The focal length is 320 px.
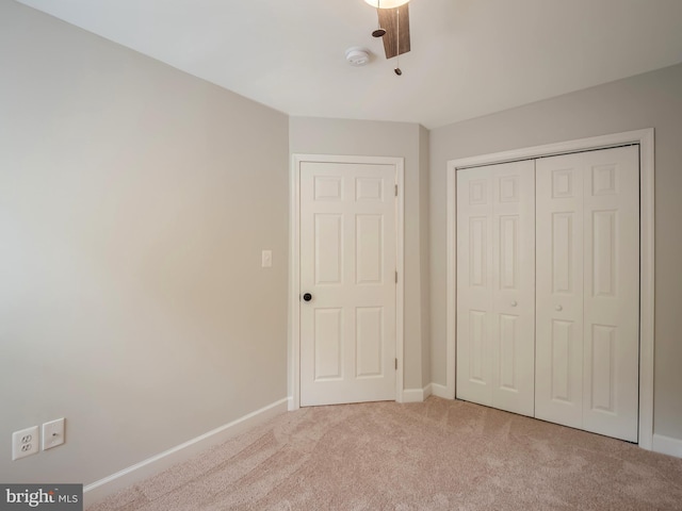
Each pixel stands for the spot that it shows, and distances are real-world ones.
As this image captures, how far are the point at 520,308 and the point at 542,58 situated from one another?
175cm

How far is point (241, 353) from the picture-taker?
2.35 metres

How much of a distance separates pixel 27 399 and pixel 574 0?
310 centimetres

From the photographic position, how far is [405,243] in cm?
281

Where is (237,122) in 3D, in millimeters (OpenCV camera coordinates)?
(-754, -962, 2320)

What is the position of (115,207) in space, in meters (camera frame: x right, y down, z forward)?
(-1.22, -0.26, 1.73)

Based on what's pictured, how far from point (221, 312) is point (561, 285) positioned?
250cm

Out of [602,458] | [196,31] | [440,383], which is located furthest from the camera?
[440,383]

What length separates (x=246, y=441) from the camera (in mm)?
2199

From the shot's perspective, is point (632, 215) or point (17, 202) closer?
point (17, 202)

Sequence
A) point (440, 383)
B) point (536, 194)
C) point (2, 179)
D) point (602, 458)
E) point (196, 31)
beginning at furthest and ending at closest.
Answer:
point (440, 383) → point (536, 194) → point (602, 458) → point (196, 31) → point (2, 179)

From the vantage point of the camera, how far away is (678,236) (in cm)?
198

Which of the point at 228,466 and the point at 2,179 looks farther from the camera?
the point at 228,466

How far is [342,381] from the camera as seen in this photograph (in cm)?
275

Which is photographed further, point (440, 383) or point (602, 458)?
point (440, 383)

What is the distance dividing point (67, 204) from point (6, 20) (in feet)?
2.70

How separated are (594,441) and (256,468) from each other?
7.33 feet

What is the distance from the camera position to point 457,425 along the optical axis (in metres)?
2.40

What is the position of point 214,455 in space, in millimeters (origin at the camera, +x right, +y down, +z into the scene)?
(-810, 1281, 2051)

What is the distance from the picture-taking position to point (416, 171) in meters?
2.84

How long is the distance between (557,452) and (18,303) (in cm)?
309

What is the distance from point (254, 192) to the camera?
2434mm

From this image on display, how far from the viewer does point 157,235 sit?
1.90 m
